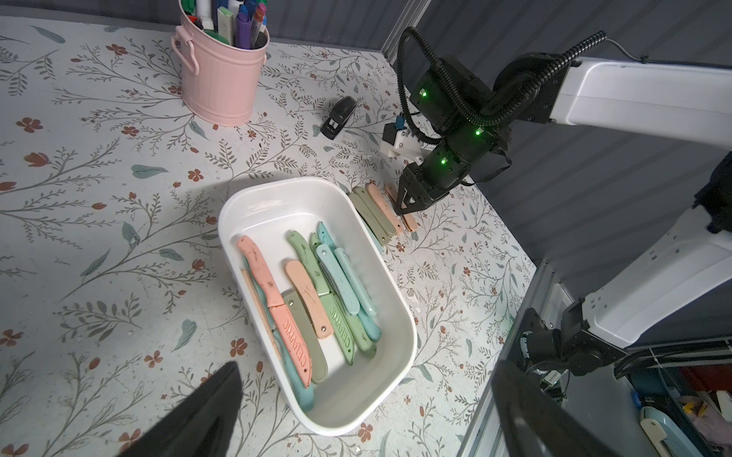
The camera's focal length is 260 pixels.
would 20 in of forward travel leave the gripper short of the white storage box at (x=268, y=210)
No.
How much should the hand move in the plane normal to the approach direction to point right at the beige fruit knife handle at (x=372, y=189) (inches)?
In gripper coordinates, pointing the fingers straight at the beige fruit knife handle at (x=372, y=189) calls for a shift of 0.5 in to the right and 2.4 in down.
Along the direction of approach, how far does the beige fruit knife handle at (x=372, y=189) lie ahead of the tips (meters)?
Approximately 0.381 m.
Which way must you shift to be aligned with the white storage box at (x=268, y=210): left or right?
I'd say left.
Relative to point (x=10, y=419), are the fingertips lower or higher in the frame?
In the frame, the fingertips appear higher than point (x=10, y=419).
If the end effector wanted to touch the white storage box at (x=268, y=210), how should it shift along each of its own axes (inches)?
Measured from the fingertips in the end effector's frame, the white storage box at (x=268, y=210) lies 4.8 in to the left, 1.5 in down and 9.3 in forward.
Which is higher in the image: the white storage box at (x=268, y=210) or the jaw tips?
The white storage box at (x=268, y=210) is higher in the image.
